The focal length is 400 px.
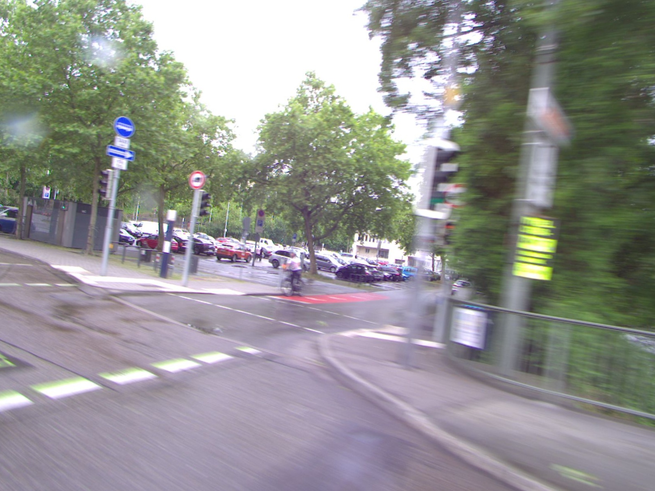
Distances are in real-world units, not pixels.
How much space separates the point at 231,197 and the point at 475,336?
92.6 ft

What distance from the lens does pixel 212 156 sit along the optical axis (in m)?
30.6

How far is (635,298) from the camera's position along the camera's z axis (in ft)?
23.1

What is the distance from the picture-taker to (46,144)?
16.4 meters

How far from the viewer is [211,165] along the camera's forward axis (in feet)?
99.7

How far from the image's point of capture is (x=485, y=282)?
29.5 feet

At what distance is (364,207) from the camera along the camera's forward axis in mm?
32950

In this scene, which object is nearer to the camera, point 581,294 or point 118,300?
point 581,294

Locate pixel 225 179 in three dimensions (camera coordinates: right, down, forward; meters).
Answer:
(-7.81, -4.86, 30.65)

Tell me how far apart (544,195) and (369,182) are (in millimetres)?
23448

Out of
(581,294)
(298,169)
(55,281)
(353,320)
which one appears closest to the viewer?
(581,294)

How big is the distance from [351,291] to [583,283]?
63.6 feet

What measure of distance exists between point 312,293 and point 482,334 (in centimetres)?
1583

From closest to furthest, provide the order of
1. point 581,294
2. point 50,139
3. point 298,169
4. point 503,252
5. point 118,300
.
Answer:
point 581,294, point 503,252, point 118,300, point 50,139, point 298,169

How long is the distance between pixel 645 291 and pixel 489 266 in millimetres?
2446

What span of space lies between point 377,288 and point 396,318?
17899mm

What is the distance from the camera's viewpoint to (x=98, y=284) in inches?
419

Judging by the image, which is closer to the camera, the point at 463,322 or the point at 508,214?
the point at 463,322

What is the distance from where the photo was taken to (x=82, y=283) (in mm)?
10562

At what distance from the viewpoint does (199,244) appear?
39.6 metres

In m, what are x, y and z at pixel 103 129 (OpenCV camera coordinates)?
(-9.48, -4.71, 16.80)

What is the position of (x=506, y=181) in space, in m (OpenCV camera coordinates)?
(3.39, -1.17, 7.85)

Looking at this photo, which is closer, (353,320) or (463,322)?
(463,322)
